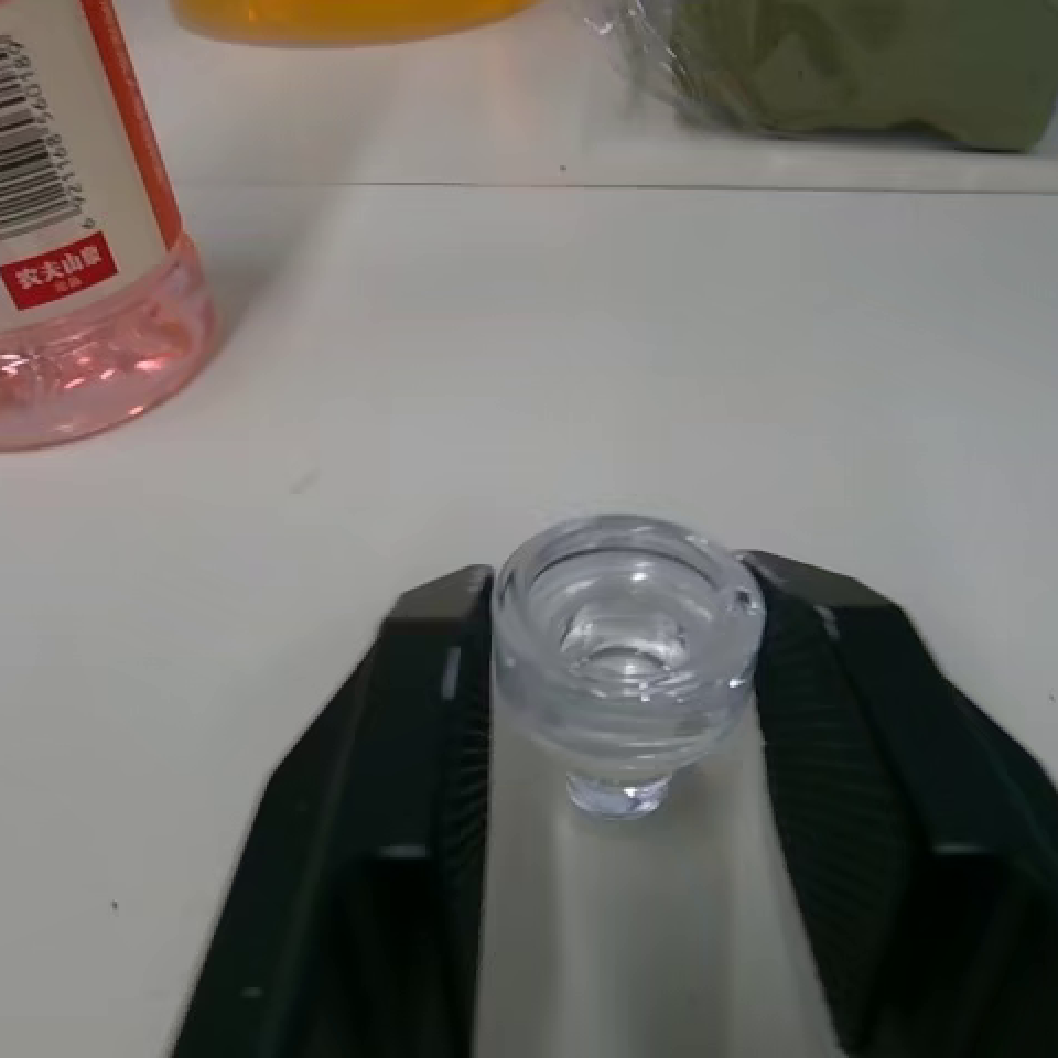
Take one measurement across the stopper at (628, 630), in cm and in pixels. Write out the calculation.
Actual size ≈ 3.5 cm
Endpoints: (628, 514), (628, 816)
Apparent size = 816 − 514 = 302 px
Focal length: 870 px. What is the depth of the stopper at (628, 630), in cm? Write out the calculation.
Distance = focal length × actual size / apparent size = 870 × 3.5 / 302 = 10.1 cm
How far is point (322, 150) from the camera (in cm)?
24.5
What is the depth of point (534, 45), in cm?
30.4
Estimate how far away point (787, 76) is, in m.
0.233
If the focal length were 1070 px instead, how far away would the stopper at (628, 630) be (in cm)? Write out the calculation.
Distance = focal length × actual size / apparent size = 1070 × 3.5 / 302 = 12.4 cm
